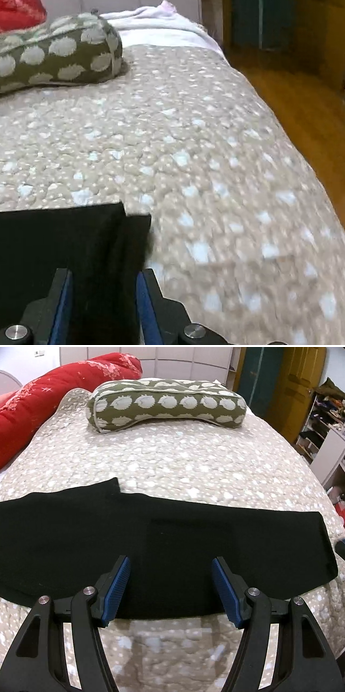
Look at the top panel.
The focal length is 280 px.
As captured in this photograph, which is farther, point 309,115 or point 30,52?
point 309,115

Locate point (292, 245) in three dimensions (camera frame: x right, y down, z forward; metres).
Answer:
(0.090, 0.049, 0.191)

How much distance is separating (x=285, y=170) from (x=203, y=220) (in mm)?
111

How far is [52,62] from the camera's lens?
15.26 inches

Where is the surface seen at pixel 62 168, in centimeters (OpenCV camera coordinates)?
(-10.4, -0.5, 25.6)

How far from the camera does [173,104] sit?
1.147ft

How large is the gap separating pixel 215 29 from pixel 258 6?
72.1 centimetres

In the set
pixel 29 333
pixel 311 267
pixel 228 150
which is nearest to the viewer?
pixel 29 333

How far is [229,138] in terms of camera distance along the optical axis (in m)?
0.288

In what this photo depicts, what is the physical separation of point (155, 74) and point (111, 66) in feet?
0.246

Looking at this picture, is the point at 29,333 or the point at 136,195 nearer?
the point at 29,333

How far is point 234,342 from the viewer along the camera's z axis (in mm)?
139

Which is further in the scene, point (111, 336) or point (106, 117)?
point (106, 117)

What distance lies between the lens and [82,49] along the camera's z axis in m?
0.390

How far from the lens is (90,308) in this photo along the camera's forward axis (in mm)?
128

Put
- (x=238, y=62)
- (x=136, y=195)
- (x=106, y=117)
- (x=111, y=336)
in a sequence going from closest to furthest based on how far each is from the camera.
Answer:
(x=111, y=336) → (x=136, y=195) → (x=106, y=117) → (x=238, y=62)

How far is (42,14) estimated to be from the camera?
117.3cm

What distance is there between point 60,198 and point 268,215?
0.557 ft

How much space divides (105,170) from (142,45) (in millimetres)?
481

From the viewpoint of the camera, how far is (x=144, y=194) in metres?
0.225

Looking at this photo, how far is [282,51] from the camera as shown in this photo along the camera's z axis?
3.020 m

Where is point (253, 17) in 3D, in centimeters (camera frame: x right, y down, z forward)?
(99.6, -171.5, 274.7)

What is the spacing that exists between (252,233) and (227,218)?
2.1 centimetres
